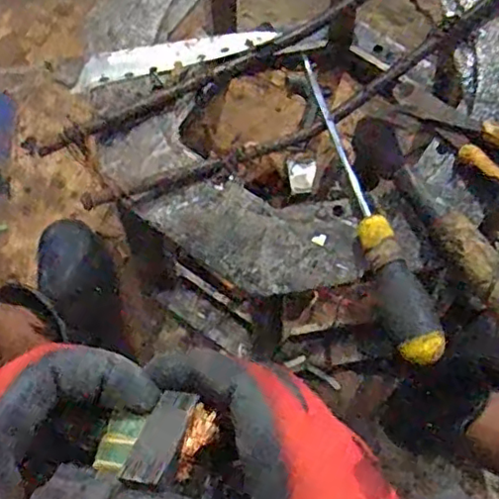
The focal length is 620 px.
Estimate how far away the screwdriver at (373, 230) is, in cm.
51.2
